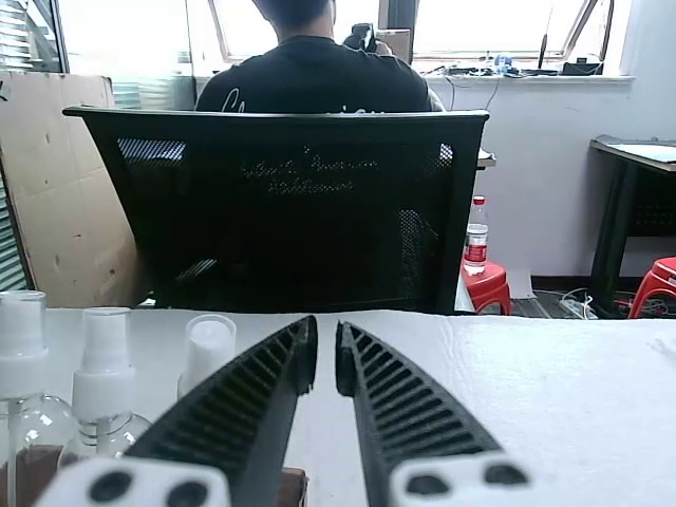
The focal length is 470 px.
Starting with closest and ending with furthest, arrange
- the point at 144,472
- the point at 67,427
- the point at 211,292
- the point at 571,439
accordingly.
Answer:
the point at 144,472, the point at 67,427, the point at 571,439, the point at 211,292

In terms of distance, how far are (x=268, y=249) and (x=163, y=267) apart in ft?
0.541

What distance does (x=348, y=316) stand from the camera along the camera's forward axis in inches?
19.47

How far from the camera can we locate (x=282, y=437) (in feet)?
0.361

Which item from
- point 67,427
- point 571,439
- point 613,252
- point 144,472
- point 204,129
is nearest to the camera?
point 144,472

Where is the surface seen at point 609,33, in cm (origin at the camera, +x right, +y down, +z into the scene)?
(122.6, -103.0, 222.6)

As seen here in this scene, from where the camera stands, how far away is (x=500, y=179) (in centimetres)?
231.6

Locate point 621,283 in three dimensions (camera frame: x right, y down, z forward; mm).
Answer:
(1337, 145, 2332)

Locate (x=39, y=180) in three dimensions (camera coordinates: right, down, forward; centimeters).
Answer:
(-69.3, -16.6, 107.6)

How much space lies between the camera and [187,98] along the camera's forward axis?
6.721 ft

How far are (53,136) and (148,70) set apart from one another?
2.253ft

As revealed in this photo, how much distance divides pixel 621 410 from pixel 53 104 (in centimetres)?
124.5

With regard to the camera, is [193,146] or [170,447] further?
[193,146]

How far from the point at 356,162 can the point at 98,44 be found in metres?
1.208

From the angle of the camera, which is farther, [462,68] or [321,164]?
[462,68]

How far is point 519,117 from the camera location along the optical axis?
2.237m

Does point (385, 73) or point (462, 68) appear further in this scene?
point (462, 68)

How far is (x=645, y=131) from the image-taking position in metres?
2.225

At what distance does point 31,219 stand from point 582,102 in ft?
7.259

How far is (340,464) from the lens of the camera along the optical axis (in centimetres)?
31.2

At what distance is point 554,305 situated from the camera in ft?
7.247

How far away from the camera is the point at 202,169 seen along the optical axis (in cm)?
56.6

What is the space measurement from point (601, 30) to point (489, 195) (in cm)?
93.1
